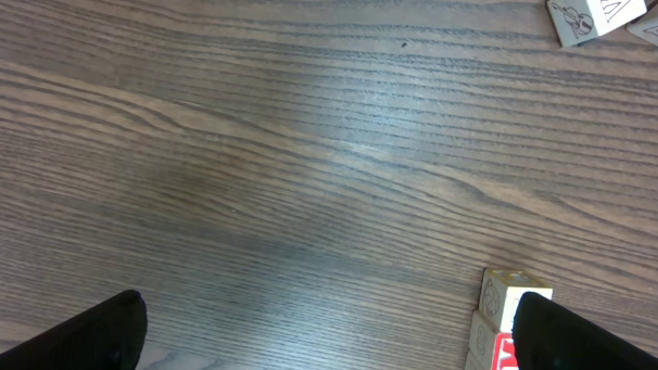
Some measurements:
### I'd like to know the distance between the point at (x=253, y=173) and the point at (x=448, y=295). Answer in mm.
Approximately 156 mm.

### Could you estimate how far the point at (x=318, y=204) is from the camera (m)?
Approximately 0.226 m.

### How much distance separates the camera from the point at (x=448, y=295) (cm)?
Approximately 24.3 cm.

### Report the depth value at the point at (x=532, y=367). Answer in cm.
Approximately 8.2 cm.

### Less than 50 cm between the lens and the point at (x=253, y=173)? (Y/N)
Y.

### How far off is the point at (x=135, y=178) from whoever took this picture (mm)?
Approximately 215 mm.

